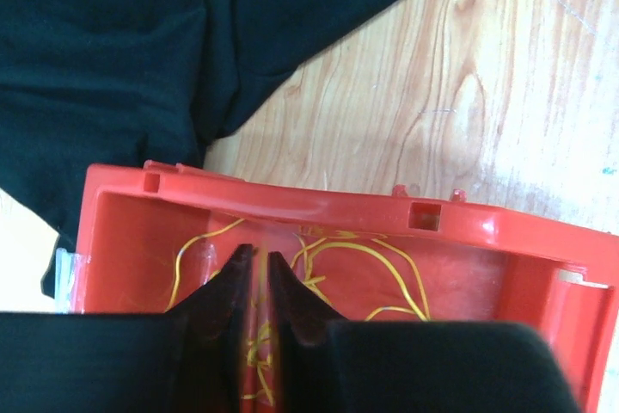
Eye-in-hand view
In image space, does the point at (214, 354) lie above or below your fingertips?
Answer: Below.
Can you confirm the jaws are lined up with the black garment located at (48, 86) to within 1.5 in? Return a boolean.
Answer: False
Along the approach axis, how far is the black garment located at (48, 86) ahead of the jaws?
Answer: Roughly 1.8 in.
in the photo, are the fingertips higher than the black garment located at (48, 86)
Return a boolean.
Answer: False.
